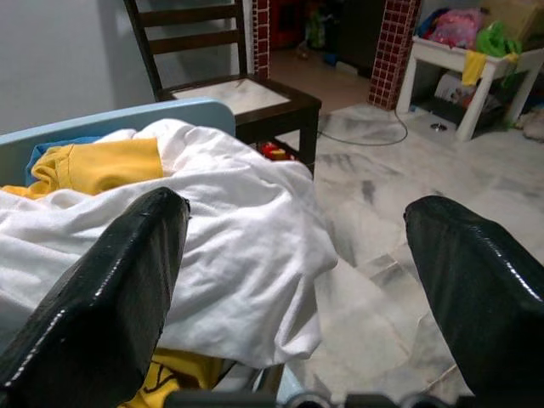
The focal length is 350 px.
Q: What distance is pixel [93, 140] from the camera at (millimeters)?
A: The depth of pixel [93, 140] is 385 mm.
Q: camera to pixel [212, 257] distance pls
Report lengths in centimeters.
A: Pixel [212, 257] appears at a camera distance of 22.0 cm.
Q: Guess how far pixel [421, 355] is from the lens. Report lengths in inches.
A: The depth of pixel [421, 355] is 32.6 in.
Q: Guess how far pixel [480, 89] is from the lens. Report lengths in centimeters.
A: Pixel [480, 89] lies at roughly 152.9 cm from the camera.
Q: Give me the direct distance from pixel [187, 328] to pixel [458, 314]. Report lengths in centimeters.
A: distance from pixel [187, 328] to pixel [458, 314] is roughly 16.8 cm
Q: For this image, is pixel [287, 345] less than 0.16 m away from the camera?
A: no
